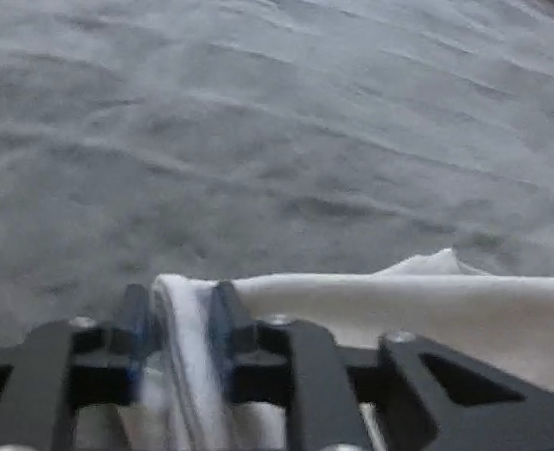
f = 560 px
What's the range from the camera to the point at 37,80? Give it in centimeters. Approximately 22.3 cm.
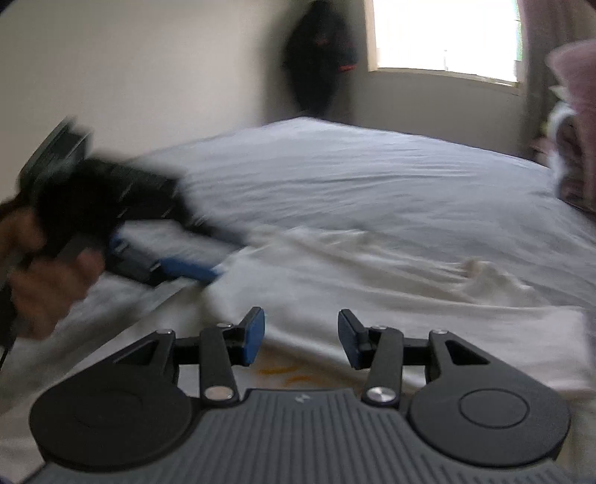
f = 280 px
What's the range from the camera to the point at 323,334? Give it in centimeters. Approximately 19.5 cm.
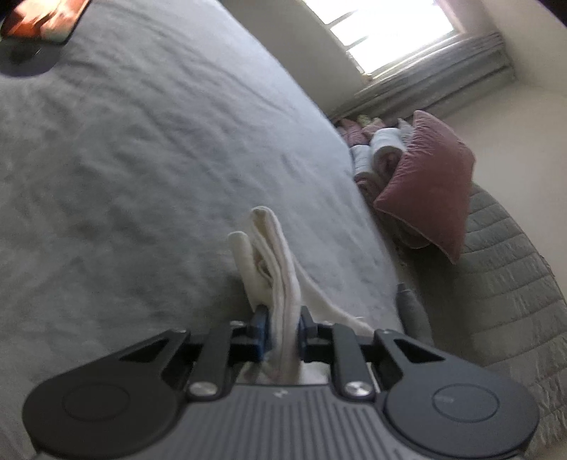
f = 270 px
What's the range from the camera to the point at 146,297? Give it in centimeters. Approximately 14.0 cm.
